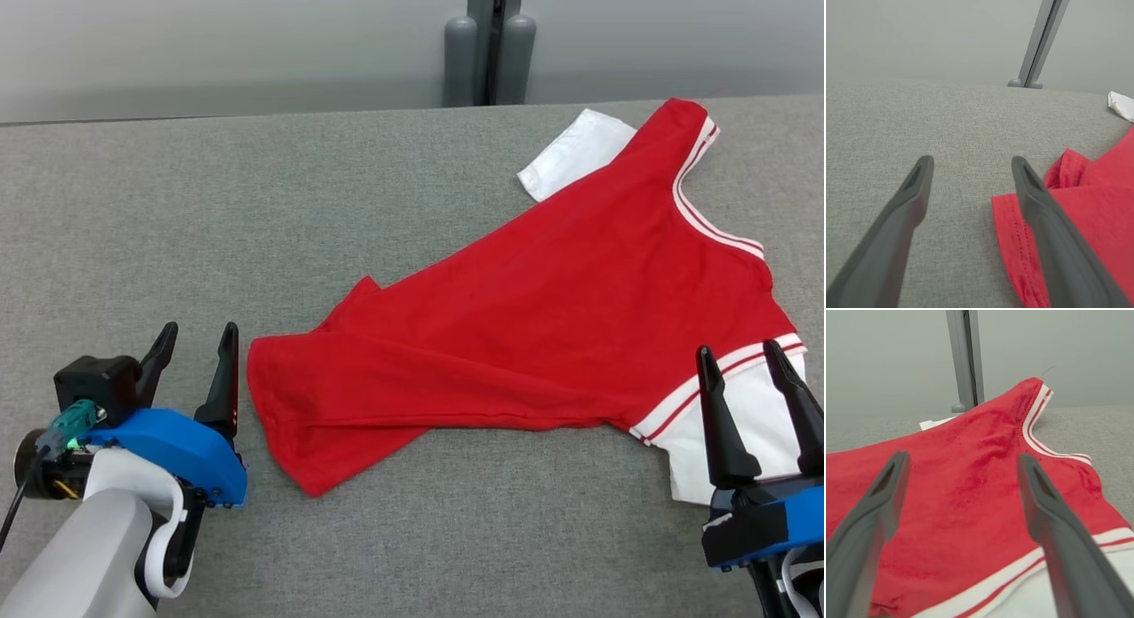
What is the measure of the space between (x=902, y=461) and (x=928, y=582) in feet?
0.333

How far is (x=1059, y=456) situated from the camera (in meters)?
0.260

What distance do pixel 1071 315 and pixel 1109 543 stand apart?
1.638 ft

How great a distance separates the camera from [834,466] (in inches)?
9.25

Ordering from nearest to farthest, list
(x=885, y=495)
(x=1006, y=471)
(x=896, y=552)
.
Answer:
(x=885, y=495) < (x=896, y=552) < (x=1006, y=471)

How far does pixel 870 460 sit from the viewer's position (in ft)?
0.796

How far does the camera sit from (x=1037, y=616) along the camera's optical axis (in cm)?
15.8

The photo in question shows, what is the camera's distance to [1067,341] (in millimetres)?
560

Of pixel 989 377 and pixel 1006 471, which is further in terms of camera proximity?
pixel 989 377

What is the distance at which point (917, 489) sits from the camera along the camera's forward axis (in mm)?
219

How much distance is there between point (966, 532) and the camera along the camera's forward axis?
0.650 ft

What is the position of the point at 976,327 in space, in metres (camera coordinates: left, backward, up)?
(0.008, -0.564, 0.292)

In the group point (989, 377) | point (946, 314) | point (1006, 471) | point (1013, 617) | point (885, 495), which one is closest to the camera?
point (885, 495)

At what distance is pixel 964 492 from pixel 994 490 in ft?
0.087

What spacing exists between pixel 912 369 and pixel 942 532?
1.759ft

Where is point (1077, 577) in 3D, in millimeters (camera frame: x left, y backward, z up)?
(-23, -67, -27)

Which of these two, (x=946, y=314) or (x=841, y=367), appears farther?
(x=841, y=367)

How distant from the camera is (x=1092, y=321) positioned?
1.747 feet

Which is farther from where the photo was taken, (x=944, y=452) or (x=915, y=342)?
(x=915, y=342)

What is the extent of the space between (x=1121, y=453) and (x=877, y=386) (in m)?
0.593

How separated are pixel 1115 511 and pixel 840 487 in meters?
0.212

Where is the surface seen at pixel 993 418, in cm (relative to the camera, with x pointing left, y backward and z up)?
(-1.3, -27.8, 4.7)

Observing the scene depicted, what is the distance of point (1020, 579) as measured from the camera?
0.560 ft
